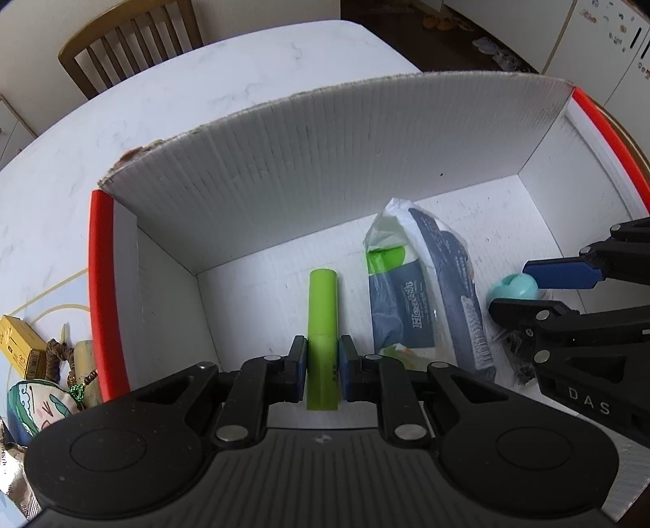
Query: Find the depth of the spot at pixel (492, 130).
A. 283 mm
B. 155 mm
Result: B.
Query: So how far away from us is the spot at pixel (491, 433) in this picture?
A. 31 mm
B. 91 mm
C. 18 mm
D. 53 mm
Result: D.
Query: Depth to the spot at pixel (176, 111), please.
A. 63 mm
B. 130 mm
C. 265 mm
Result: C.
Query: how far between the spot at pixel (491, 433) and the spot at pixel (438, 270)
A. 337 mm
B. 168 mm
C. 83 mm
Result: C.
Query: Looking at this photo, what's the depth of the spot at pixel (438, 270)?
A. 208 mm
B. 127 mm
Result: B.
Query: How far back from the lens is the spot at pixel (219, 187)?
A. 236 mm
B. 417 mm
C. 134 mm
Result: C.
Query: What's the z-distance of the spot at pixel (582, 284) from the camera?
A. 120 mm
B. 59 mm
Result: A.
